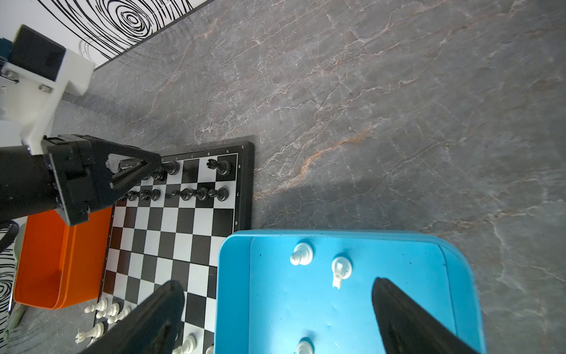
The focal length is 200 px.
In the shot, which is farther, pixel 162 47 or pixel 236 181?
pixel 162 47

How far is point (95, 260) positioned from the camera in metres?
0.331

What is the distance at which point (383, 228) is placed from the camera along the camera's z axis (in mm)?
181

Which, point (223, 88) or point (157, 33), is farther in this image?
point (157, 33)

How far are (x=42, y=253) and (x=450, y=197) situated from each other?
2.229ft

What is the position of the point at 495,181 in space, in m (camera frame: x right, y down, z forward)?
(0.170, 0.004, 0.154)

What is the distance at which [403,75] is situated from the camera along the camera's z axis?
0.195m

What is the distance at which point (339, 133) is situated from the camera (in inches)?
8.36

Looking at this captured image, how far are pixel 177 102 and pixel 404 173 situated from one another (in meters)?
0.350

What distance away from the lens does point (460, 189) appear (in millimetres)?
162

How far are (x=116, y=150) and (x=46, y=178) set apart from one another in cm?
5.5

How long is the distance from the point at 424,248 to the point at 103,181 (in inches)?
11.86

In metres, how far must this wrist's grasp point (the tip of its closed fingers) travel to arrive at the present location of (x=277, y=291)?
0.132

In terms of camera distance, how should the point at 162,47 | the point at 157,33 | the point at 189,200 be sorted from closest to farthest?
the point at 189,200, the point at 162,47, the point at 157,33

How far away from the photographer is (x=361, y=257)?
182 millimetres

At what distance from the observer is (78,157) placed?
0.559ft

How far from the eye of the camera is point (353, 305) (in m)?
0.179

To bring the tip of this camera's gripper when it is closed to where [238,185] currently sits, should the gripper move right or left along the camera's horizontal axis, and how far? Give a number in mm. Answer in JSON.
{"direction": "left", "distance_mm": 45}

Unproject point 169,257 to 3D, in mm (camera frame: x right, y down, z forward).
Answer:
(-145, 103, 267)

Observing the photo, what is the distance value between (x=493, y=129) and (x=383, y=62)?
10.9 centimetres

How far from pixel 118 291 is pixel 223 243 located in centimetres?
25.3

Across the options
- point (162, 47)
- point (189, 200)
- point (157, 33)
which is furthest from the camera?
point (157, 33)

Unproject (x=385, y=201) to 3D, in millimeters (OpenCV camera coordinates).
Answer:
(101, 22, 184)

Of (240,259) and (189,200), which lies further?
(189,200)

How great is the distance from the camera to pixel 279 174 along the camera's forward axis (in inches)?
9.26

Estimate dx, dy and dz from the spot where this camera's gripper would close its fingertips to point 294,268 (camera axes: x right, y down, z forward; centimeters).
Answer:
(1.9, 3.9, 11.2)

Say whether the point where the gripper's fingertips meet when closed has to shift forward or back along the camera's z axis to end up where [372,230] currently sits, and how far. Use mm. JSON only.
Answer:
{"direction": "forward", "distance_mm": 90}
